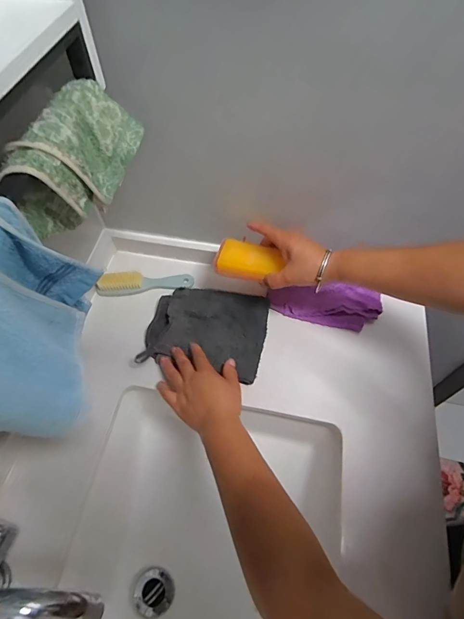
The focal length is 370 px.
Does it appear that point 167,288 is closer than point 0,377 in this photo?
No

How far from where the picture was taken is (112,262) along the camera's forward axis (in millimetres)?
732

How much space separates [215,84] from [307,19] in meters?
0.134

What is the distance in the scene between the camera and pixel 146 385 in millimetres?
579

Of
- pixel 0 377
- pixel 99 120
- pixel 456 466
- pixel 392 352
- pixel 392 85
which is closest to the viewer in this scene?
pixel 0 377

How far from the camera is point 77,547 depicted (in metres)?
0.541

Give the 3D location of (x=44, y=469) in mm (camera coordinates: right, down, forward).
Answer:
(-270, 230, 532)

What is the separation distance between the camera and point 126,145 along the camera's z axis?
0.417 meters

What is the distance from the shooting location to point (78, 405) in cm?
37.4

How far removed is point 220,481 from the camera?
1.381 ft

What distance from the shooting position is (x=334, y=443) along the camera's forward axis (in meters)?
0.578

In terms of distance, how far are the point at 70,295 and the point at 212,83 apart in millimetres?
333

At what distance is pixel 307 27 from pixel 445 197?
0.957 ft

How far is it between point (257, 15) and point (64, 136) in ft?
0.836

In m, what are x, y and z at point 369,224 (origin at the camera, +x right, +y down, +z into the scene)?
(0.221, -0.137, 0.595)

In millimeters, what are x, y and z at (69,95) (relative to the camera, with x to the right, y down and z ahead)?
(-167, -220, 381)

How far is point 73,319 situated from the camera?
385mm

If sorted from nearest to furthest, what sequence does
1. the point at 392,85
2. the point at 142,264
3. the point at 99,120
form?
the point at 99,120 → the point at 392,85 → the point at 142,264

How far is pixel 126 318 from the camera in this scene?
63.7 cm

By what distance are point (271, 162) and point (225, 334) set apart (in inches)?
10.96

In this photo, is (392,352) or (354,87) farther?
(392,352)

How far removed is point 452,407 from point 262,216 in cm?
113.2

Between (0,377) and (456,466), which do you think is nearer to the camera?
(0,377)
